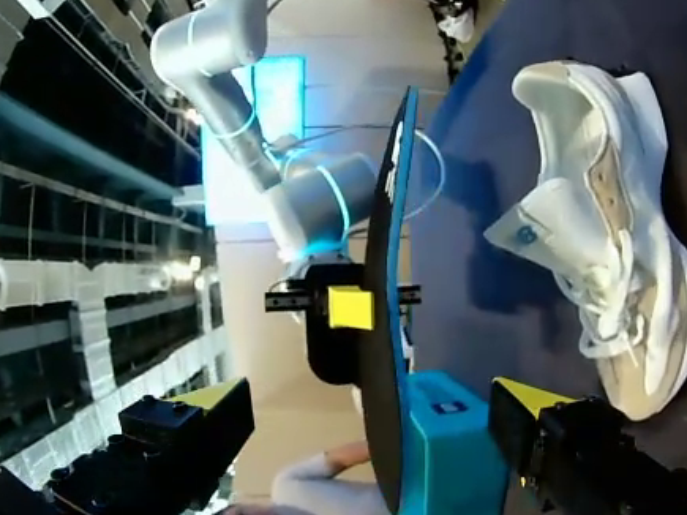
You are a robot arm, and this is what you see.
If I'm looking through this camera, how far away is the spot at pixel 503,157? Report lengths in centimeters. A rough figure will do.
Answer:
Roughly 45 cm
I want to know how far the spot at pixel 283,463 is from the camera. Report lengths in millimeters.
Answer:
Roughly 2228 mm
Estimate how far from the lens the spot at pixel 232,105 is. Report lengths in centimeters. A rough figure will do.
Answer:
Roughly 55 cm
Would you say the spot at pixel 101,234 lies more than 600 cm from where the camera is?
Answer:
No
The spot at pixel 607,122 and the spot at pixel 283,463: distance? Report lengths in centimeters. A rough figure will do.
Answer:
Roughly 276 cm
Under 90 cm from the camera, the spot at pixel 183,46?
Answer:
Yes
